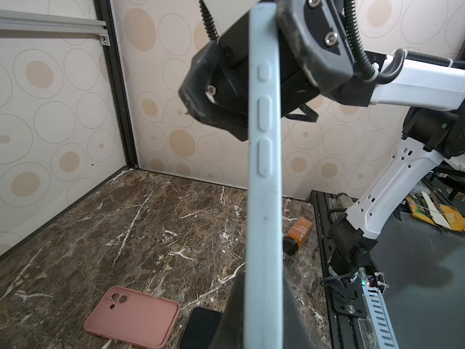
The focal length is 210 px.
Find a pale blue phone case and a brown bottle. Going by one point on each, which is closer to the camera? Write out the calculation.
Pale blue phone case: pixel (262, 204), depth ≈ 6.2 cm
Brown bottle: pixel (298, 235), depth ≈ 54.2 cm
Compare the depths: 6.2 < 54.2
Closer: pale blue phone case
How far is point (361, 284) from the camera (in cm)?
49.5
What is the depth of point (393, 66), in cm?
25.1
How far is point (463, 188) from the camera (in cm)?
130.2
